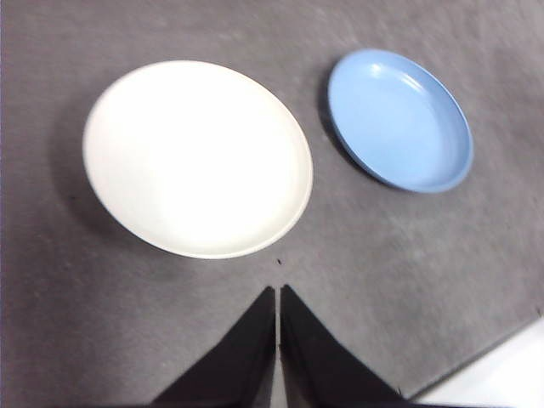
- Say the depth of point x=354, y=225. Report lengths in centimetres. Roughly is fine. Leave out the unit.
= 41
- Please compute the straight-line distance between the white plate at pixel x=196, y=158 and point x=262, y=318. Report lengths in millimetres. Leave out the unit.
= 288
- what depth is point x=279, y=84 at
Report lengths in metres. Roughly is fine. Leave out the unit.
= 0.45
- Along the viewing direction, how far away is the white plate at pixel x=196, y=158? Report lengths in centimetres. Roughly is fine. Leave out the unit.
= 37
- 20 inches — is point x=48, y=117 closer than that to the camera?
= Yes.
